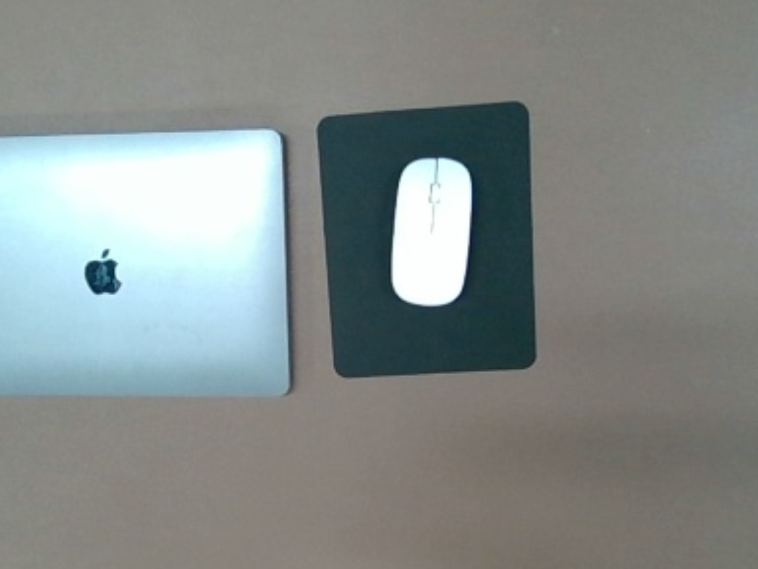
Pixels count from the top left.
Input: How wide is the white mouse at (435, 186), so I know how far to open the claw in cm?
Output: 5.8 cm
Input: I'm wondering how far the silver laptop at (103, 265) is from the white mouse at (435, 186). (in cm)
Output: 27.4 cm
Input: How far is the white mouse at (435, 186) from me, looking through this camera in cm?
Output: 58.4 cm
Input: Give an estimate of the overall length of the white mouse at (435, 186). (in cm)
Output: 11.3 cm
Input: So how far away from us is the silver laptop at (103, 265) in this picture in cm?
Output: 62.1 cm
